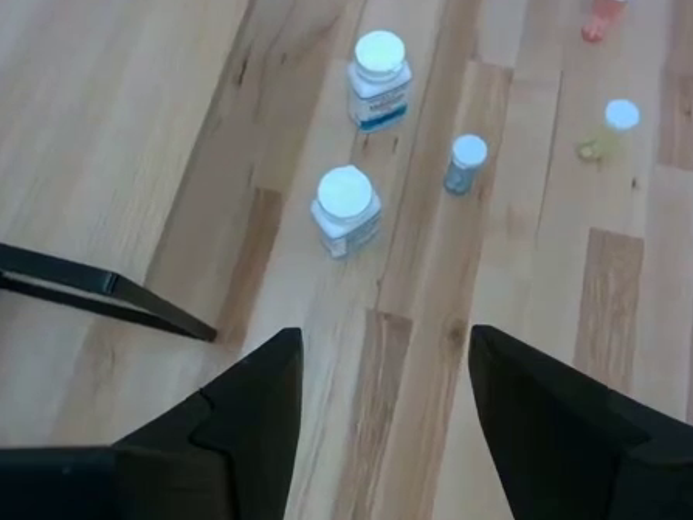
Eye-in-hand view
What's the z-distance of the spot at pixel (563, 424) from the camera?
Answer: 69mm
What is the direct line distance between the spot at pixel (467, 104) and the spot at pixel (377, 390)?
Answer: 277mm
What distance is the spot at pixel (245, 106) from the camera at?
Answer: 483mm
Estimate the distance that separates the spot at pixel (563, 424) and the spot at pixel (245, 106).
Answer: 465mm
